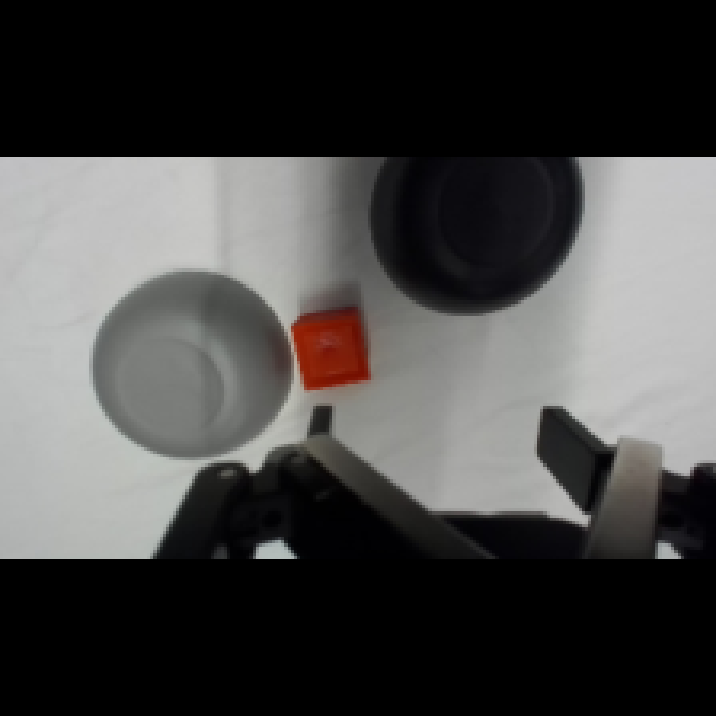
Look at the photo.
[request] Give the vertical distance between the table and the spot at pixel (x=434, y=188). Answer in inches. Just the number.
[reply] 2.4
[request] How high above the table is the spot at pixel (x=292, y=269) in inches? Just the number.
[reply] 0.0
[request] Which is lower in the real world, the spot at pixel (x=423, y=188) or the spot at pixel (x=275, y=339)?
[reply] spot at pixel (x=275, y=339)
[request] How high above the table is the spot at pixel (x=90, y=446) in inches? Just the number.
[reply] 0.0
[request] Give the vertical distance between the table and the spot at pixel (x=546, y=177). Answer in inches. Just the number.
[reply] 2.5
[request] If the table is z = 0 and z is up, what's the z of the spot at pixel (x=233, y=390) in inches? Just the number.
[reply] 2.2
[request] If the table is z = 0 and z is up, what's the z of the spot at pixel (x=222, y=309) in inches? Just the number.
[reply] 1.5
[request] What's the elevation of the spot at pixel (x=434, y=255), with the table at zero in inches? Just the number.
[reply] 2.1
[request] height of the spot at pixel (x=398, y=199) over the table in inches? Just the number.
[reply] 1.9
